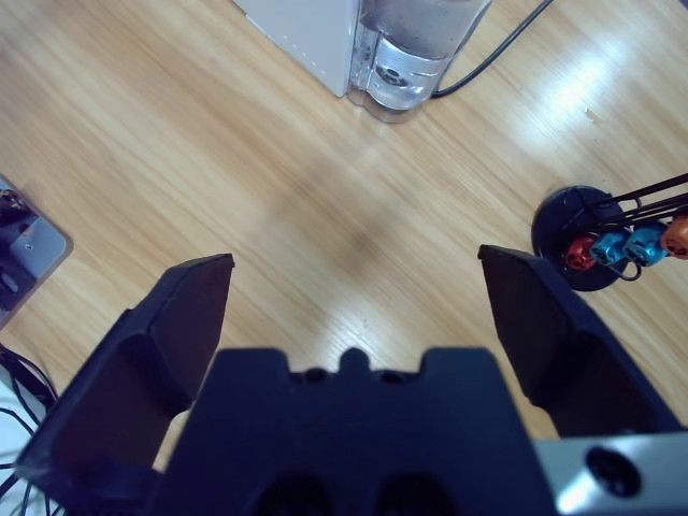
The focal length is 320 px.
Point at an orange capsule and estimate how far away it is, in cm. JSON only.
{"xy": [674, 239], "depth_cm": 21.0}
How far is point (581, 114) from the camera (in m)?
0.35
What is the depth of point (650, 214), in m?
0.25
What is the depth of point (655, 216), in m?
0.23
